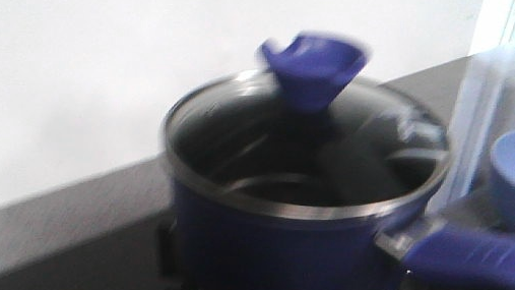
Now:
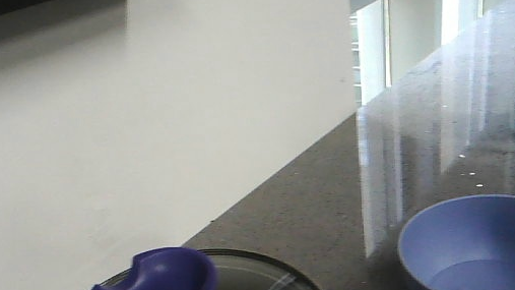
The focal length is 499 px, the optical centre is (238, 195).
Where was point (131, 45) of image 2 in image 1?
out of view
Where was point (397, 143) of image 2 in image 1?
[503, 90]
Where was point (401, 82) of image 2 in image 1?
out of view
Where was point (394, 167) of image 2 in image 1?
[494, 107]
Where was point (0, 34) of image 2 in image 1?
out of view
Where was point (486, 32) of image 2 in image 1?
out of view
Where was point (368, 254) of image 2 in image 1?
hidden
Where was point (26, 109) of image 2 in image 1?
out of view
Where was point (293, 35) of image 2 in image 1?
out of view
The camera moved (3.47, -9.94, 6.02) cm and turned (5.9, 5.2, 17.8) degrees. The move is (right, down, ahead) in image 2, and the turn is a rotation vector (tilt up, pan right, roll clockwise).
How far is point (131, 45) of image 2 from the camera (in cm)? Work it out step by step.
Same point in image 1: out of view, so can't triangulate
Depth by eye ≈ 48.3 cm
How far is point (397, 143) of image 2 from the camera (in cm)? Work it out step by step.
Same point in image 1: (503, 90)
Lens distortion: small
Corrected for the turn = (503, 90) rotated by (-5.9, -5.2, -17.8) degrees = (409, 81)
Shift in y = 81 − 143 = -62 px
Pixels from centre = 81 − 195 = -114 px
Depth = (focal length × move down − pixels from centre × move ahead) / shift = (499 × (-9.94) − (-114) × 6.02) / (-62) = (-4960.06 − (-686.28)) / (-62) = -4273.78 / (-62) = 68.9 cm
